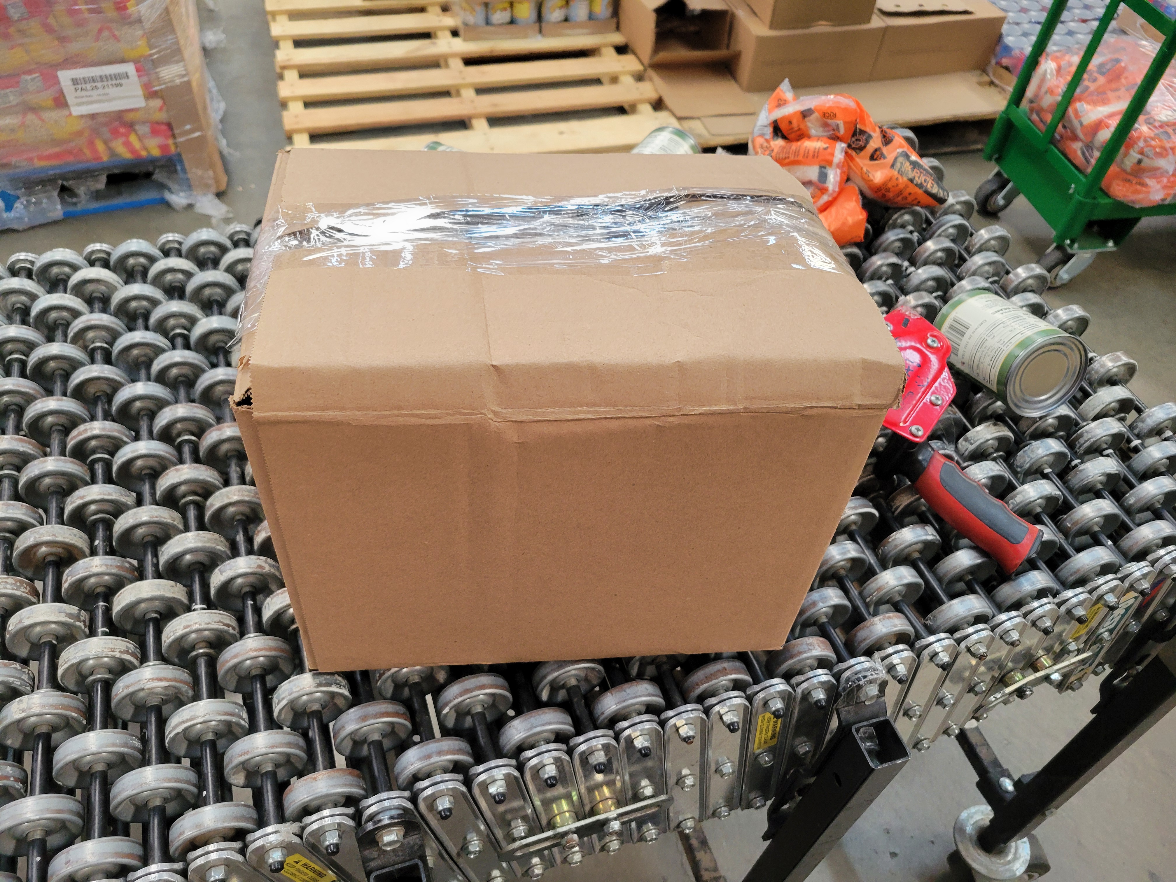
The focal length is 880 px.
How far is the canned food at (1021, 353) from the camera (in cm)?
79.2
